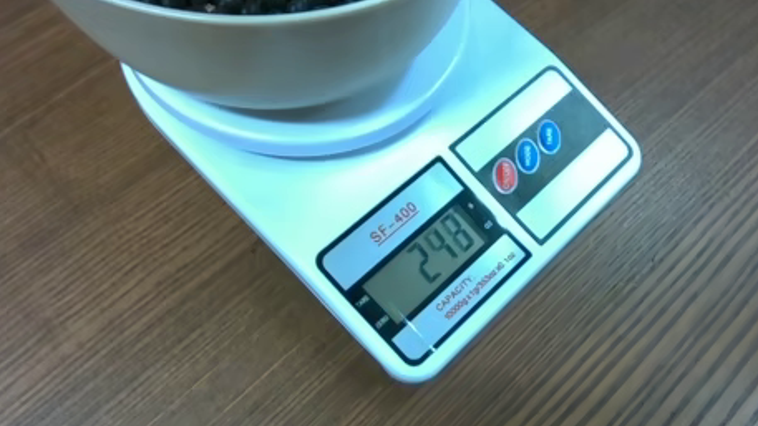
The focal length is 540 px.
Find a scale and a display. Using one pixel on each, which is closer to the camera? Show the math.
Scale: at (589, 173), depth: about 23.3 cm
Display: at (435, 254), depth: about 21.0 cm
Depths: 21.0 < 23.3
Answer: display
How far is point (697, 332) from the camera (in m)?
0.237
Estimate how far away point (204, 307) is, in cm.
21.2
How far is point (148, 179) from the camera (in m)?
0.225
